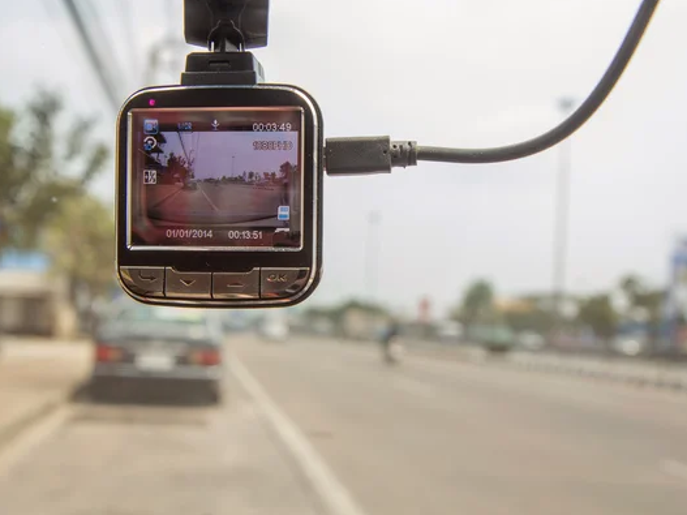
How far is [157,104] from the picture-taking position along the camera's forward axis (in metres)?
2.05

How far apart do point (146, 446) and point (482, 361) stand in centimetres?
3768

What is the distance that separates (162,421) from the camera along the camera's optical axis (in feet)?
43.1

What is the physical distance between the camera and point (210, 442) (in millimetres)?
11364

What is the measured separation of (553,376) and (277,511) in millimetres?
29421

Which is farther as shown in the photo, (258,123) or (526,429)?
(526,429)

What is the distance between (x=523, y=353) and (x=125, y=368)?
4523cm

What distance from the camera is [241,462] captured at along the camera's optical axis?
9.95 metres

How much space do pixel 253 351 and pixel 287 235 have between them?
149 feet

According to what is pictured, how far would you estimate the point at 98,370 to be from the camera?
13.7 meters

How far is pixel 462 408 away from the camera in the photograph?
1799cm

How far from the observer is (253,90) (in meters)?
2.02

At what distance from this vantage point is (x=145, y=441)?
439 inches

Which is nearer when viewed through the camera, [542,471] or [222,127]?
[222,127]

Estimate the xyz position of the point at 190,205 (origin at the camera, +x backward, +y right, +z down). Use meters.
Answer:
(-2.04, -0.33, -0.11)

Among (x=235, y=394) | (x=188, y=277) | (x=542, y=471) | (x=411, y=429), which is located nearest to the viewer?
(x=188, y=277)

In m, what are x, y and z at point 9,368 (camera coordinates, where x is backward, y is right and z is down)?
(-21.90, -7.85, 2.61)

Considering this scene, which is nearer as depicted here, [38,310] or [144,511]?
[144,511]

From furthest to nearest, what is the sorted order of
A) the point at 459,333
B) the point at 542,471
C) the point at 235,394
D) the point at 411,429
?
the point at 459,333 > the point at 235,394 > the point at 411,429 > the point at 542,471

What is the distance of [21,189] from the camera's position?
20196mm

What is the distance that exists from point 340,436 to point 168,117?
11.2 metres

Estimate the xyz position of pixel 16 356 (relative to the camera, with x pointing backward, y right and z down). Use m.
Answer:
(-27.80, -9.77, 2.96)

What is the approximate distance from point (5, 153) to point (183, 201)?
1194 cm
